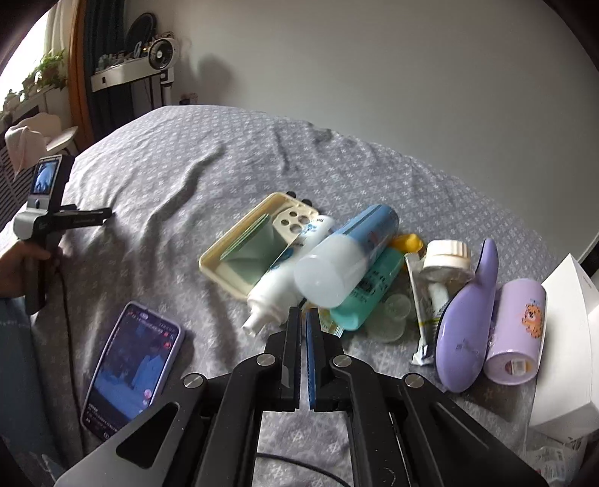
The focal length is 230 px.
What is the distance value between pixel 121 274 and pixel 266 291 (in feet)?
0.633

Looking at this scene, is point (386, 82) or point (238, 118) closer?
point (238, 118)

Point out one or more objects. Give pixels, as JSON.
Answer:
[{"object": "small lit screen", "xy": [46, 178]}]

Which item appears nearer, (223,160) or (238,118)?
(223,160)

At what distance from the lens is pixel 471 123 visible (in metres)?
0.774

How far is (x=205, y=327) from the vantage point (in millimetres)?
212

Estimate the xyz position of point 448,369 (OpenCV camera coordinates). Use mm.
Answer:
(140, 117, 163)

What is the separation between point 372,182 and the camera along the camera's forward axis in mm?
424

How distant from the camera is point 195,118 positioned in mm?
564

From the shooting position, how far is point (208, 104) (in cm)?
125.2

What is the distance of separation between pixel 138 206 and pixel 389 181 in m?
0.463

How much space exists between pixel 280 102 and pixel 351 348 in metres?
1.265

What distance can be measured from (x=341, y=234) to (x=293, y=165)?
269 millimetres

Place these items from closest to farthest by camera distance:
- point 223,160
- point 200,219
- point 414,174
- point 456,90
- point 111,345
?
point 111,345 → point 200,219 → point 223,160 → point 414,174 → point 456,90

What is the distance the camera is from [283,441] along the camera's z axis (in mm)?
149

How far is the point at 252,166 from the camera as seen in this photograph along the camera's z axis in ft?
1.355

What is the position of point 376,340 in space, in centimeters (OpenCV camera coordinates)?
(8.2, 10.3, 22.4)

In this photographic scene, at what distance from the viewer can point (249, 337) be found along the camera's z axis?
214 mm
